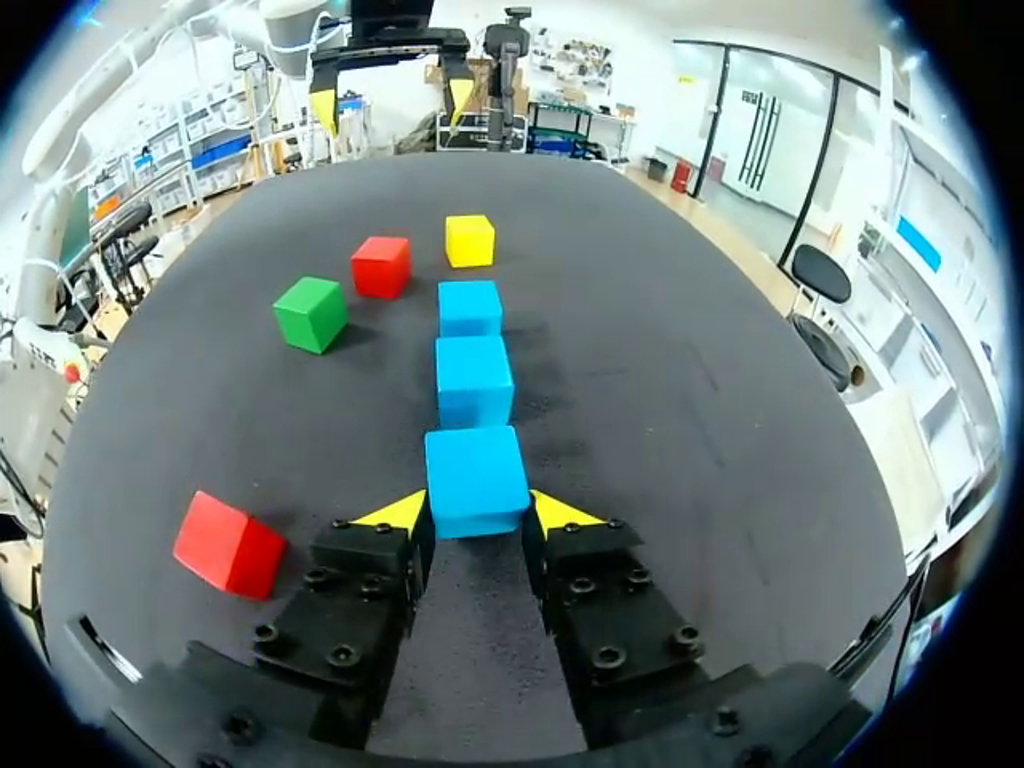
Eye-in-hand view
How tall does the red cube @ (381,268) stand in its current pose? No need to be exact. I'd say 0.03m.
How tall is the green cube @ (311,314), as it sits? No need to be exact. It's 0.03m tall.
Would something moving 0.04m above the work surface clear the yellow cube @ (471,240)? yes
